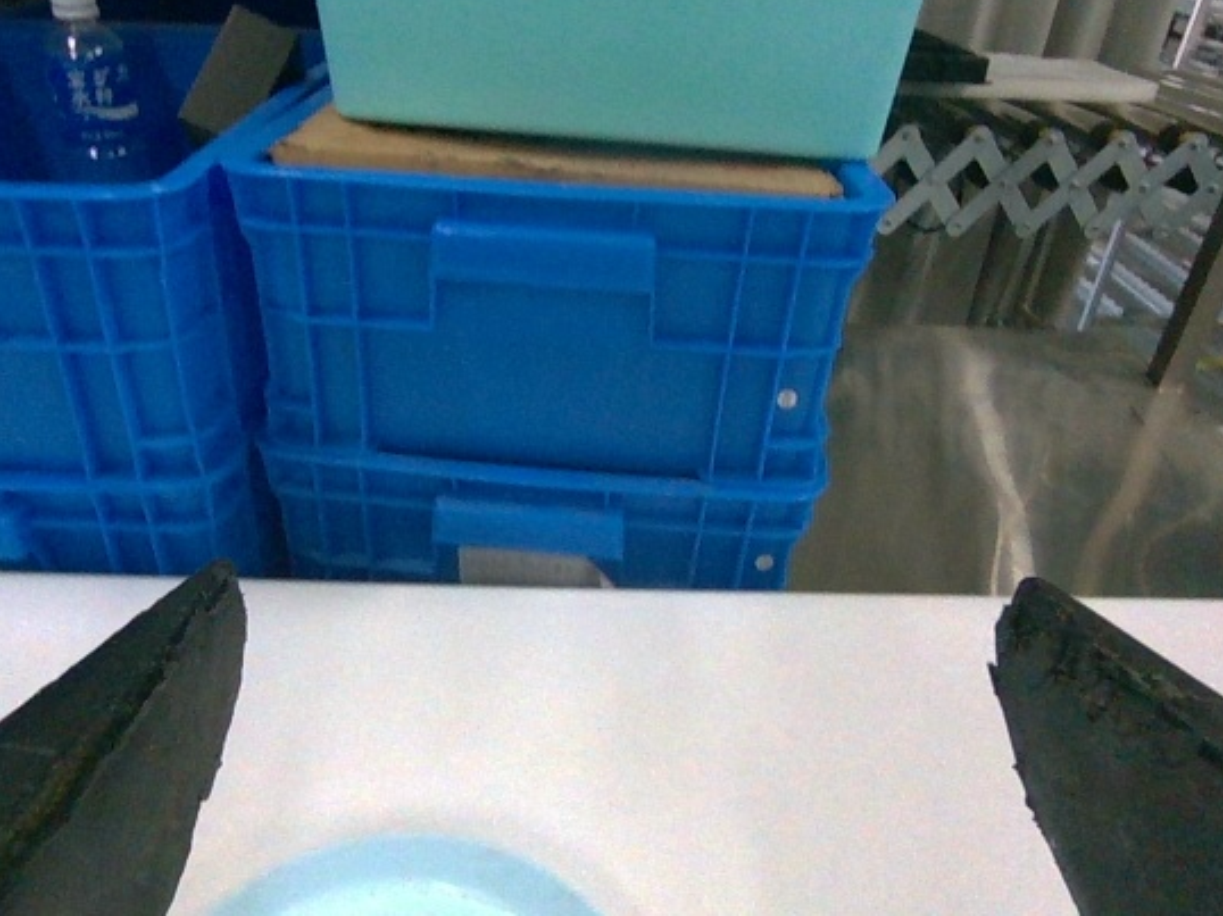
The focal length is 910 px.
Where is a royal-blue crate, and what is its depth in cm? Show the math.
Pixel: (505, 323)
Opposite edges: (263, 316), (842, 323)
Apparent size = sqrt((842 - 263)^2 + (323 - 316)^2) = 579 px
Real size: about 28.7 cm
Depth = focal length * real size / apparent size = 910 * 28.7 / 579 = 45.1 cm
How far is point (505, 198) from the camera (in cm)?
41.1
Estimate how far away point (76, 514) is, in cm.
46.9
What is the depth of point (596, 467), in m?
0.490
